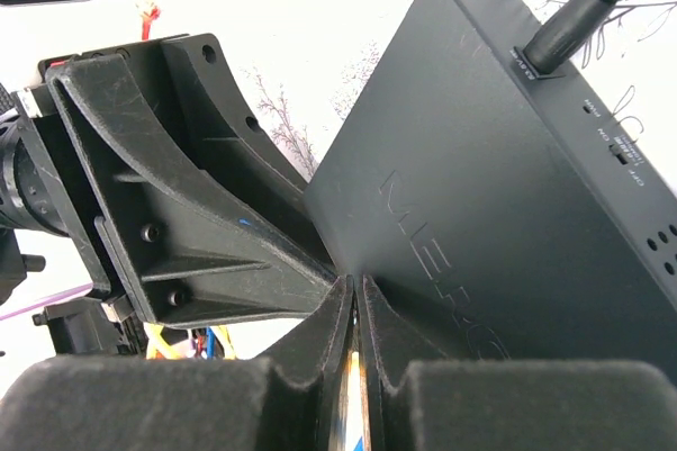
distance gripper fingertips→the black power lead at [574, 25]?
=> The fingertips are 9.9 cm from the black power lead at [574, 25].
